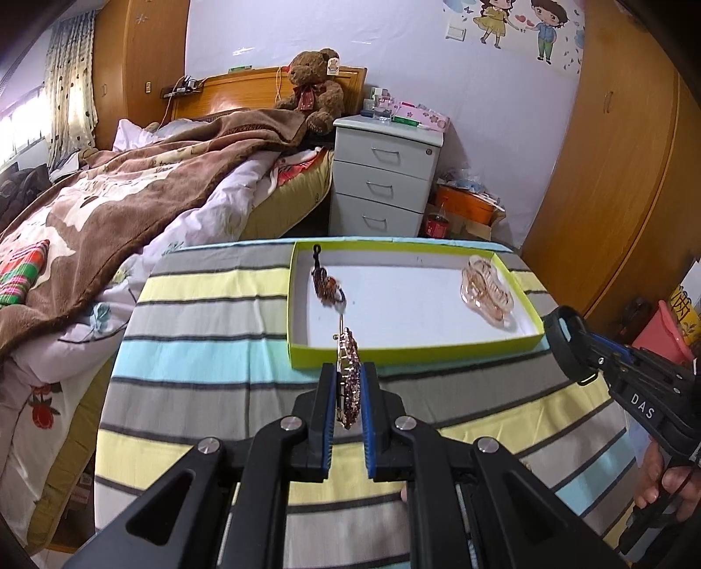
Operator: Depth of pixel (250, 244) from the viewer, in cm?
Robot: 33.7
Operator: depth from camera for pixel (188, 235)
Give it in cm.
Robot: 44.1
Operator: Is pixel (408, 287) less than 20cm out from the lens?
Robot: no
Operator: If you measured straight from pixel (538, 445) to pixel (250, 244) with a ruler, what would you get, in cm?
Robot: 40.5
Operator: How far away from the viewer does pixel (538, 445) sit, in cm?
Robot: 17.7
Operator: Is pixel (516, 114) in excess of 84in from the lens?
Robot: no
